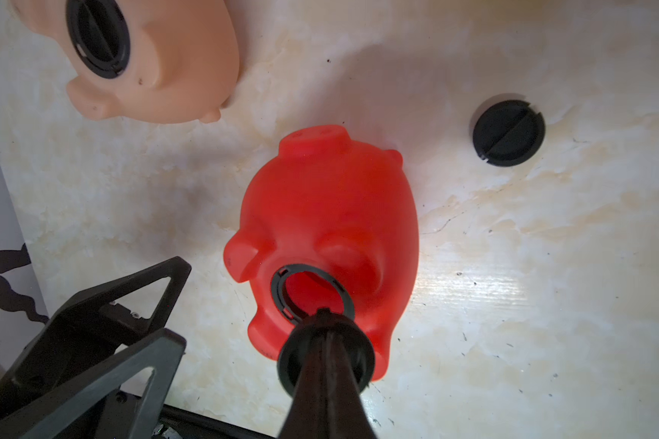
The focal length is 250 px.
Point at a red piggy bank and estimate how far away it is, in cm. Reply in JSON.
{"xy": [326, 204], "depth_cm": 11.1}
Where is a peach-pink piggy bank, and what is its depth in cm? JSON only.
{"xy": [176, 63], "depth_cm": 14.3}
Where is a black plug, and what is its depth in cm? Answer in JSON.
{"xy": [292, 364], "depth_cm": 9.0}
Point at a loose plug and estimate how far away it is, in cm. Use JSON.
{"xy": [508, 133], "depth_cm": 15.9}
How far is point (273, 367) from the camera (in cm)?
27.4
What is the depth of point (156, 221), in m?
0.29
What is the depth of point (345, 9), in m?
0.18
